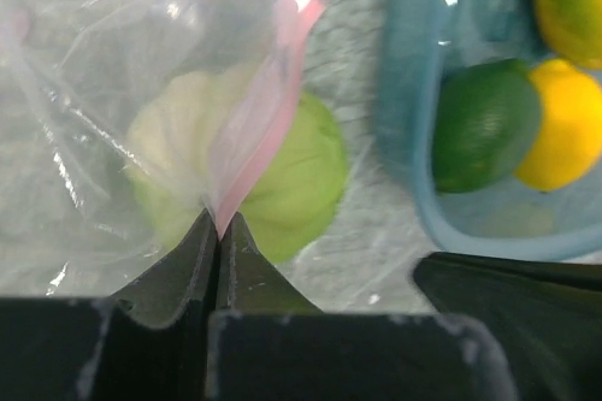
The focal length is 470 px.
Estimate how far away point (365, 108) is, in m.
0.30
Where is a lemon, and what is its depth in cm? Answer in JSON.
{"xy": [576, 128], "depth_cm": 30.8}
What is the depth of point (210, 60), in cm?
25.5
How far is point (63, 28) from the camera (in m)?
0.22
